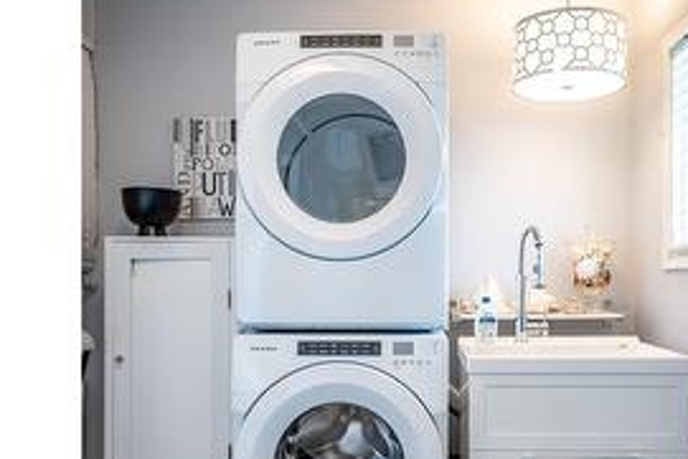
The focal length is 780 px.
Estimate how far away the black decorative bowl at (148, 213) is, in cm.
322.5
